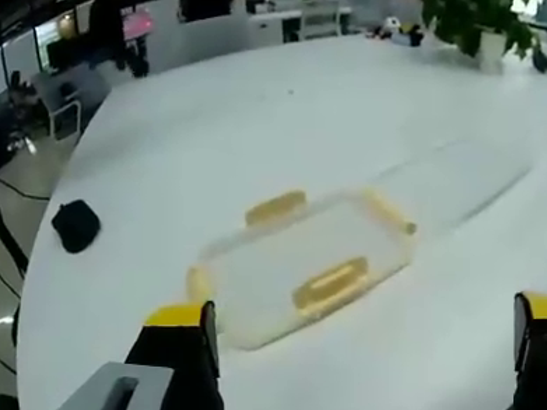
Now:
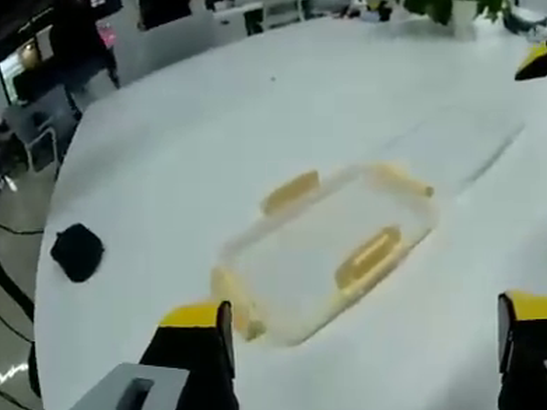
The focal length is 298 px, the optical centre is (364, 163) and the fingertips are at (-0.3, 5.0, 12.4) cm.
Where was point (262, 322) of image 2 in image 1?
[221, 324]
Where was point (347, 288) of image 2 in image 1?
[305, 309]
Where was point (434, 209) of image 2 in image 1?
[411, 246]
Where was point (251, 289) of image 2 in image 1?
[218, 293]
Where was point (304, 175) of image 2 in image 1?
[291, 193]
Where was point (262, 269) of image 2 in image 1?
[233, 276]
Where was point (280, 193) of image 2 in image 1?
[265, 207]
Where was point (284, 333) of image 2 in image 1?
[239, 338]
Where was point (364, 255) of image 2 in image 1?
[323, 282]
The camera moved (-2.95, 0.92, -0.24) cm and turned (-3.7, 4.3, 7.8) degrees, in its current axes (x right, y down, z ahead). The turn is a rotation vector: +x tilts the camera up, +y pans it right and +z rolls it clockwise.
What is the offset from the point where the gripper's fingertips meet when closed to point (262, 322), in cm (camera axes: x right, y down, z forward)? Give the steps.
In image 1: (221, 324)
Lens distortion: too large to triangulate
Estimated depth ~ 17.2 cm
Right of the camera ~ -6.9 cm
Down from the camera ~ 10.7 cm
Offset = (right, down, depth) - fingertips = (-6.9, 10.7, 17.2) - (-0.3, 5.0, 12.4) = (-6.6, 5.7, 4.8) cm
Would closing now pinch that exact spot? no
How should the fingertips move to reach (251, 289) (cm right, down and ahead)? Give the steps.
In image 1: (218, 293)
Lens distortion: too large to triangulate
Estimated depth ~ 20.3 cm
Right of the camera ~ -8.7 cm
Down from the camera ~ 9.7 cm
Offset = (right, down, depth) - fingertips = (-8.7, 9.7, 20.3) - (-0.3, 5.0, 12.4) = (-8.4, 4.7, 7.9) cm
Would closing now pinch that exact spot? no
